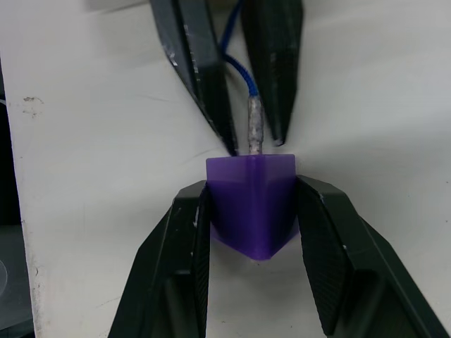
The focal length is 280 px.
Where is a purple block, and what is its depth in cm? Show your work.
Location: (251, 186)
Opposite edges: (251, 155), (252, 258)
Size in the image = √((252 − 251)² + (258 − 155)²) = 103 px
Real size ≈ 2.9 cm
Distance = focal length × real size / size in the image = 280 × 2.9 / 103 = 7.9 cm
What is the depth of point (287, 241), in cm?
8.7
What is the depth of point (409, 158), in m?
0.100
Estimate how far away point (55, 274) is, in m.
0.098
